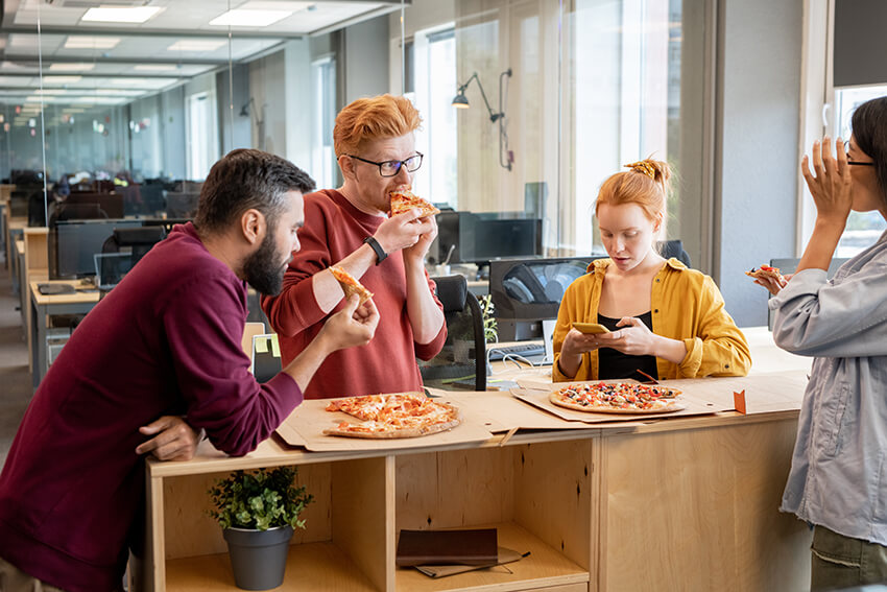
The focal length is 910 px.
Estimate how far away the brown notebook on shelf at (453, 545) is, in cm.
200.4
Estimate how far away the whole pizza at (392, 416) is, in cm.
186.3
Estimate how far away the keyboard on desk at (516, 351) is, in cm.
410.5
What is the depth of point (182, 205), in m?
6.062
